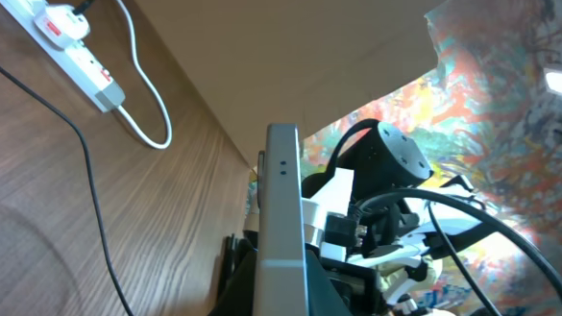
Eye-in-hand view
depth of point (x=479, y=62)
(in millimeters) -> 2253
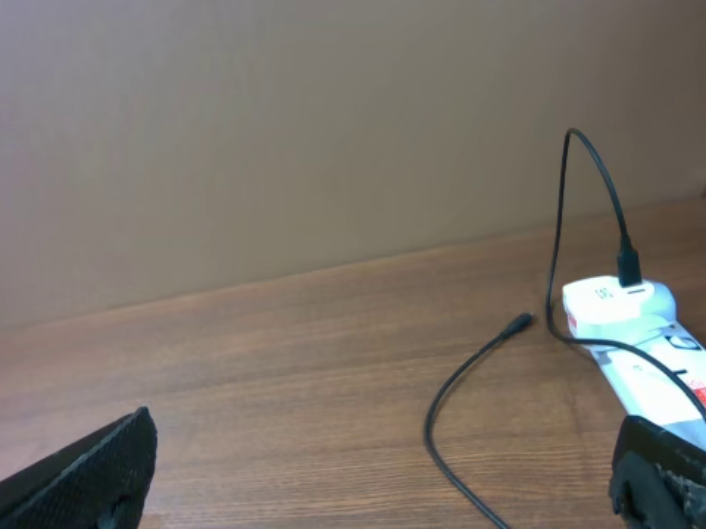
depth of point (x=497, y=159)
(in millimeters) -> 568
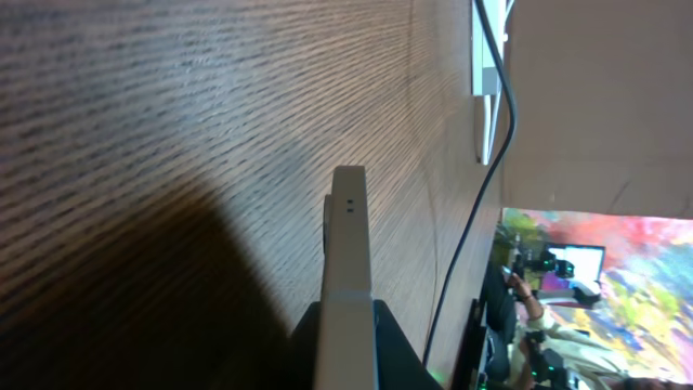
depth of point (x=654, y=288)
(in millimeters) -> 2054
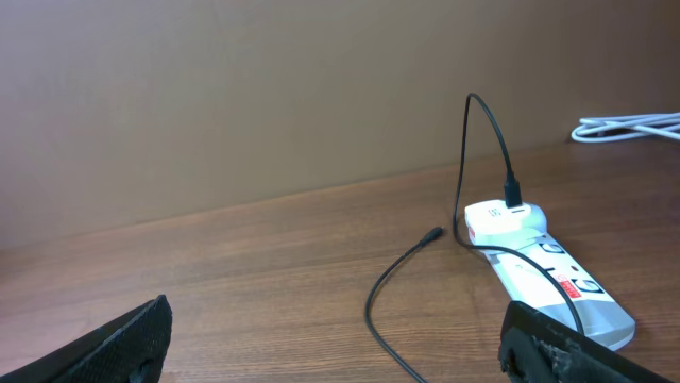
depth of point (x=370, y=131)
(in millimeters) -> 597
